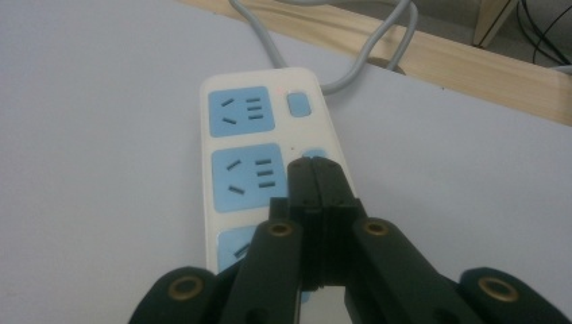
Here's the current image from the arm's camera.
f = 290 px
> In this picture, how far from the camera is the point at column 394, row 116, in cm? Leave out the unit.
20.2
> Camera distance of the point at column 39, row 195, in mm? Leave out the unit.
165
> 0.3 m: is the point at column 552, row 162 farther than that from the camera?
no
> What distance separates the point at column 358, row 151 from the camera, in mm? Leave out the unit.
186
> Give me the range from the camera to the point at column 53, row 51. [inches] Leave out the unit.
9.0
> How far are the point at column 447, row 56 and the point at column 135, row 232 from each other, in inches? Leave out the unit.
11.5
